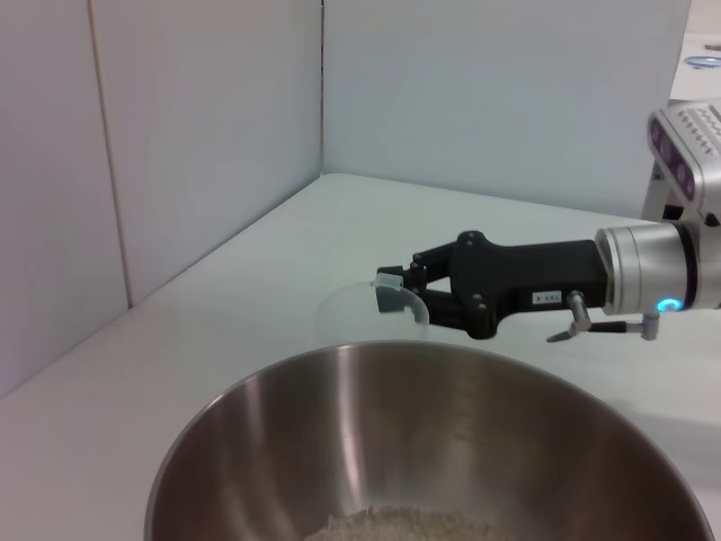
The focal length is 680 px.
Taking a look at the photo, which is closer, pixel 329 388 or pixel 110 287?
pixel 329 388

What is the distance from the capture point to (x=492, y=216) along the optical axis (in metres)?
0.771

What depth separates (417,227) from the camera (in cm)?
74.2

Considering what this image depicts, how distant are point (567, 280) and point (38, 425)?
343mm

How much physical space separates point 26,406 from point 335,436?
0.733 ft

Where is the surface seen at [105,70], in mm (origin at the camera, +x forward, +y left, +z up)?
(490, 175, 144)

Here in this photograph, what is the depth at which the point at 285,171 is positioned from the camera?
0.798 m

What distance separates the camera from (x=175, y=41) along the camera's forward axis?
0.557 m

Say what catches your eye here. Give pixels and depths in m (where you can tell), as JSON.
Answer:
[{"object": "cup", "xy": [393, 300]}, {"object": "bowl", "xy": [451, 429], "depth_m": 0.384}]

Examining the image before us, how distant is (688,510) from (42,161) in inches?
16.47

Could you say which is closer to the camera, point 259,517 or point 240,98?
point 259,517

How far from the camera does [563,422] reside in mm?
355

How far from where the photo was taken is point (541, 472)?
361 millimetres

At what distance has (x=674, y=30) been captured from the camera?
2.283ft

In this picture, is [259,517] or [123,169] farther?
[123,169]

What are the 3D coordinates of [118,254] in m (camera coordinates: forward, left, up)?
(0.546, 0.185, 0.015)

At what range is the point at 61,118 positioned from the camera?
0.461 meters

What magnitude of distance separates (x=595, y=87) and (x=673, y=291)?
0.412 metres
